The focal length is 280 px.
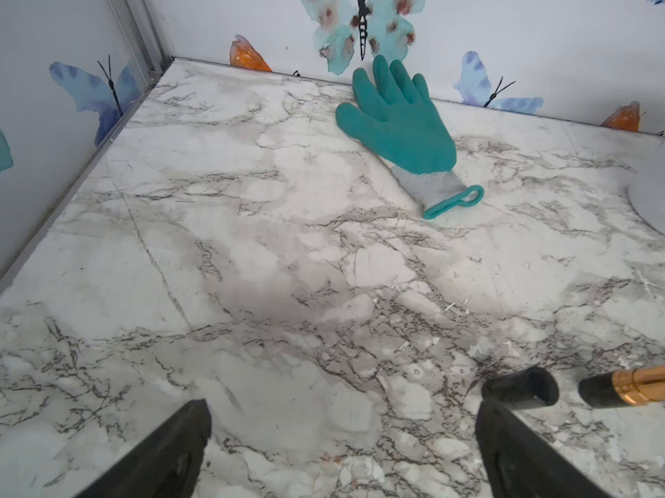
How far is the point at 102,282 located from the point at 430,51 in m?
0.426

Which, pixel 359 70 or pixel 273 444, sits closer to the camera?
pixel 273 444

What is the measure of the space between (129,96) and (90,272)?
0.287m

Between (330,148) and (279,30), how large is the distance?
180 mm

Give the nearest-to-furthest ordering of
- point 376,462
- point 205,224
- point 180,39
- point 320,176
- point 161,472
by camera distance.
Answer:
point 161,472, point 376,462, point 205,224, point 320,176, point 180,39

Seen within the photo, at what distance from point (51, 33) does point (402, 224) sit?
39.5cm

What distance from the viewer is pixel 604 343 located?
215 mm

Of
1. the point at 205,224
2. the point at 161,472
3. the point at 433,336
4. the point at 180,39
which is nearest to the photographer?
the point at 161,472

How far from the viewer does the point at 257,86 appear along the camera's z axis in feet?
1.167

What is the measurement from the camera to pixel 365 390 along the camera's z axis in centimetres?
18.7

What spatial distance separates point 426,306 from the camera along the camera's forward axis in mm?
220

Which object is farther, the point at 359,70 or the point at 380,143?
the point at 359,70

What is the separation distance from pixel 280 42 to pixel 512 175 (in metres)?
0.328

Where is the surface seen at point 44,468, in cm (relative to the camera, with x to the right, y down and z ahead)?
(-15.9, 11.4, 15.7)

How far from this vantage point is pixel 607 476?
0.170 m

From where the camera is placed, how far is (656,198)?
0.268 m

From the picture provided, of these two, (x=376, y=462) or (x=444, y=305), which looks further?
(x=444, y=305)

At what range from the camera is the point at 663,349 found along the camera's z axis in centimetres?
21.5

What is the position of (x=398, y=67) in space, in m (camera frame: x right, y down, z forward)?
(0.083, -0.210, 0.345)

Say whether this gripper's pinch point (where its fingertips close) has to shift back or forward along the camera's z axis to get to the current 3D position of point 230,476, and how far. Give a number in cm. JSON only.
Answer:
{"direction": "forward", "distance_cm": 6.5}

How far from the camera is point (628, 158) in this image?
1.110ft

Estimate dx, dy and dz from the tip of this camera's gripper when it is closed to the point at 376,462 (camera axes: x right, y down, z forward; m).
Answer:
(0.024, 0.069, 0.072)

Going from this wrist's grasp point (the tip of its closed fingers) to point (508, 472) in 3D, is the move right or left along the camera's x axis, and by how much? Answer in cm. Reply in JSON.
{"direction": "right", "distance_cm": 4.8}

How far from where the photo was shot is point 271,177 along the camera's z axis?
0.915ft

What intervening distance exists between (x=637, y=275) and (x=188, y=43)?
569 mm

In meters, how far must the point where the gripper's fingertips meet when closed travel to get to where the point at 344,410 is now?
0.097

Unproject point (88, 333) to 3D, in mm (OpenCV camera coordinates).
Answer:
(-165, 54, 194)
